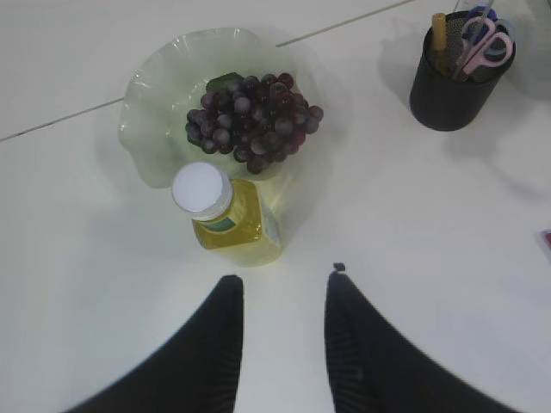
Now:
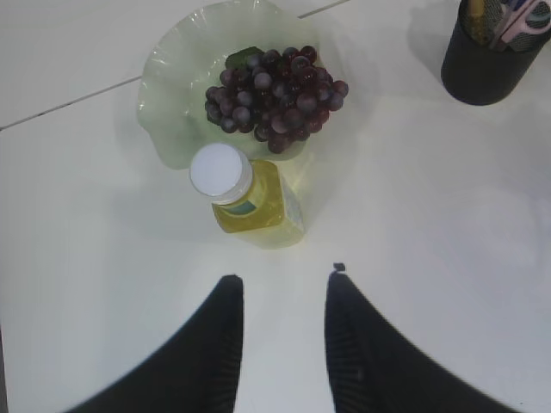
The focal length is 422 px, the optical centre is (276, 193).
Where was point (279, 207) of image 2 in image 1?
[257, 225]
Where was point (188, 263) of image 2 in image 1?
[166, 282]
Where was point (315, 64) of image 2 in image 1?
[292, 90]
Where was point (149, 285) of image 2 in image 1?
[126, 304]
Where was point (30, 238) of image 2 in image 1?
[5, 258]
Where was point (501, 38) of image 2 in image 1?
[463, 69]
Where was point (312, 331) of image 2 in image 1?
[289, 348]
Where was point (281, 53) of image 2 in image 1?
[259, 79]
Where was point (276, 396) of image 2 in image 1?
out of view
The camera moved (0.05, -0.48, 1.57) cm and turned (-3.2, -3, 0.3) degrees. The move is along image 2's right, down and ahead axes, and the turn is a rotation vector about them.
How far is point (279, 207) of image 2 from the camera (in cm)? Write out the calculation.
Same point in image 1: (257, 225)
Lens distortion: small
With the camera's turn undone = (257, 225) rotated by (3.2, 3, -0.3) degrees = (279, 201)
Parallax in y = 201 − 207 = -6 px, too small to triangulate
Depth ≈ 34.7 cm
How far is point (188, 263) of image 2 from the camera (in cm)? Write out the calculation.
Same point in image 1: (166, 282)
Lens distortion: small
With the camera's turn undone = (166, 282) rotated by (3.2, 3, -0.3) degrees = (191, 257)
Parallax in y = 257 − 263 = -6 px, too small to triangulate
Depth ≈ 48.7 cm
